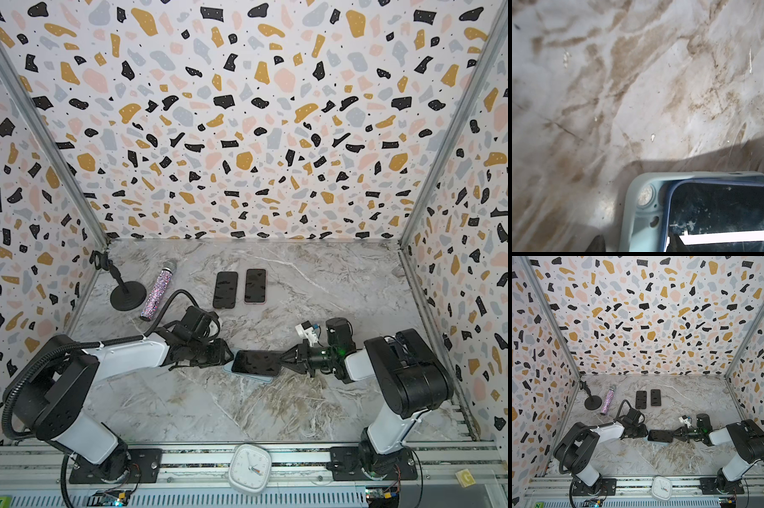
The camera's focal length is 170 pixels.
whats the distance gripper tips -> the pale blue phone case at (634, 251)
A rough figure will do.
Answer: Roughly 1 cm.
